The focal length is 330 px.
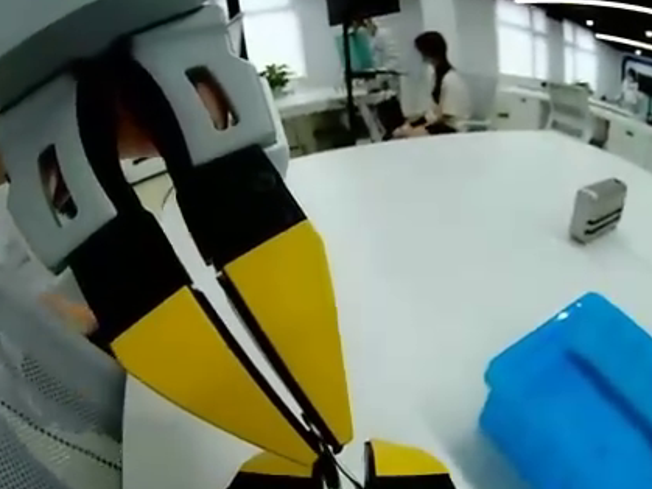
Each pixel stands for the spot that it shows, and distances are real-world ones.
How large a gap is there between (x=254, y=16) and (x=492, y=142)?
3.927m

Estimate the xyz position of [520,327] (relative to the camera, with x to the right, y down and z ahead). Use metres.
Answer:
(0.157, 0.064, 0.226)

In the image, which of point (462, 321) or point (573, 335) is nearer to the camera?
point (573, 335)

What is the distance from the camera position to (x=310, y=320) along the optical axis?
71mm

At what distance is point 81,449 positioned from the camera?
6.88 inches

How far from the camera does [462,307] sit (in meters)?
0.257

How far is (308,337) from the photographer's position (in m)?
0.071

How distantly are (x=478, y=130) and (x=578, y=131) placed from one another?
1.054m

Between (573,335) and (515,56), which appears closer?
(573,335)

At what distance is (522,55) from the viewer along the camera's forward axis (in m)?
4.077

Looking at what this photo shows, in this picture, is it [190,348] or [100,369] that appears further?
[100,369]

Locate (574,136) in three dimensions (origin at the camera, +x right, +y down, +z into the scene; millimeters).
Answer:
(2026, -974, 2058)

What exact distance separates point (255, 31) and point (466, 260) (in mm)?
4260

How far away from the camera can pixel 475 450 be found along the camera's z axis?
15.0 cm

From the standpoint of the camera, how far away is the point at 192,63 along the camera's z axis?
0.070 metres

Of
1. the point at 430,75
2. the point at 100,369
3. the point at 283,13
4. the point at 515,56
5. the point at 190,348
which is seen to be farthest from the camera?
the point at 515,56

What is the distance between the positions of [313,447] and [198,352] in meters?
0.036

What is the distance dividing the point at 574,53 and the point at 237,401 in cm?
691.0

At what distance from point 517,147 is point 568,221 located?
409 millimetres

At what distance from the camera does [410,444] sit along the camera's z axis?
16.3 centimetres

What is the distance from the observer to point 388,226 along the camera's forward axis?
393mm

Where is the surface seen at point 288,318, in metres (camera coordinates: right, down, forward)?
(-0.008, 0.016, 0.070)

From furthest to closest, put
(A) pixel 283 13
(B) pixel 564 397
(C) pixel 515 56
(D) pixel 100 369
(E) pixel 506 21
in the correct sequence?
1. (C) pixel 515 56
2. (E) pixel 506 21
3. (A) pixel 283 13
4. (D) pixel 100 369
5. (B) pixel 564 397
